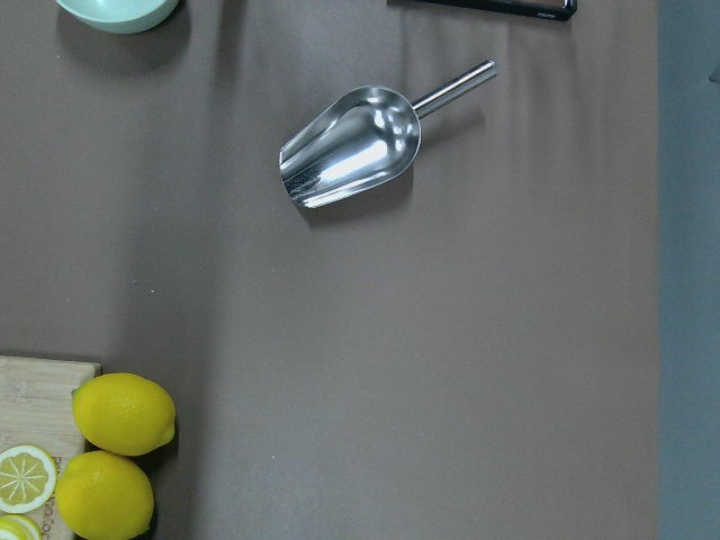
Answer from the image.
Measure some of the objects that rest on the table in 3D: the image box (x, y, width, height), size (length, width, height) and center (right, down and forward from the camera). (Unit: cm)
1. metal scoop: [279, 61, 218, 147]; [22.8, 9.1, 4.9]; [2.6, -14.1, 52.6] cm

